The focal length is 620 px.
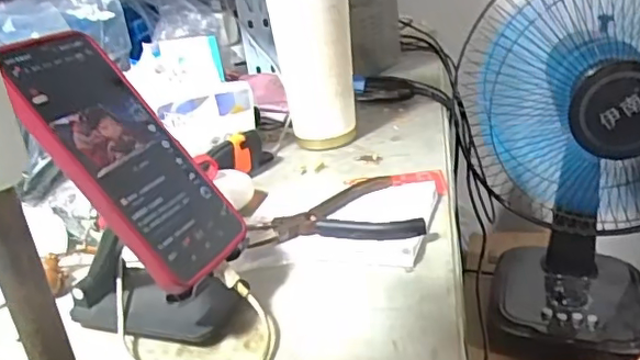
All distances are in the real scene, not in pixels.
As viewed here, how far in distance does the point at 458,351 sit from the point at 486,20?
466mm

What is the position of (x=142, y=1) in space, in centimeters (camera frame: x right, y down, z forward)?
(-25.2, -25.3, 87.1)

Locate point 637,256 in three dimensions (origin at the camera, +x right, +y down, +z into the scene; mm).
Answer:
(565, 136, 1101)

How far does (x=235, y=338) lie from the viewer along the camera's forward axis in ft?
1.23

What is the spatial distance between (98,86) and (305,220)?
7.02 inches

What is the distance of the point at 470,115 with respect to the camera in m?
0.81

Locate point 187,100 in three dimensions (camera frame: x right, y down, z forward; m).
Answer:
(-0.129, -0.077, 0.596)

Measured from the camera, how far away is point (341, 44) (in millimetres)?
613

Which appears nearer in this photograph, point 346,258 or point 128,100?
point 128,100

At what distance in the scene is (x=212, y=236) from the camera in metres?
0.38

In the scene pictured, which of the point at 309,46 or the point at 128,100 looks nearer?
the point at 128,100

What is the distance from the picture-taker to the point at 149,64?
0.67 meters

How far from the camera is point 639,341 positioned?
0.73 meters

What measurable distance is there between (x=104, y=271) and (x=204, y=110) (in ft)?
0.74

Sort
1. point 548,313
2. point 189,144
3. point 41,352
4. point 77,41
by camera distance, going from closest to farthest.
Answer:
point 41,352
point 77,41
point 189,144
point 548,313

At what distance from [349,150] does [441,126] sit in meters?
0.11

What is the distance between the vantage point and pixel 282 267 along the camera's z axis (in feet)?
1.42

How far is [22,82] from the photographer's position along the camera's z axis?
0.34m

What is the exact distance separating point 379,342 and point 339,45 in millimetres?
344

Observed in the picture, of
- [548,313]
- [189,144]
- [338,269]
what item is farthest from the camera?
[548,313]

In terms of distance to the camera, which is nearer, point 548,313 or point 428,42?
point 548,313

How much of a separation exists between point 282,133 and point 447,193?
0.25 m

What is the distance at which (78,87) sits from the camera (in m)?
0.37
